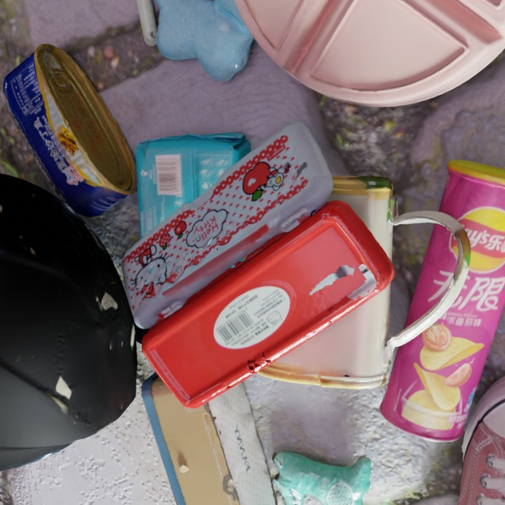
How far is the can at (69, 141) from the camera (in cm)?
63.8
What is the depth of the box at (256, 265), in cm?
55.7
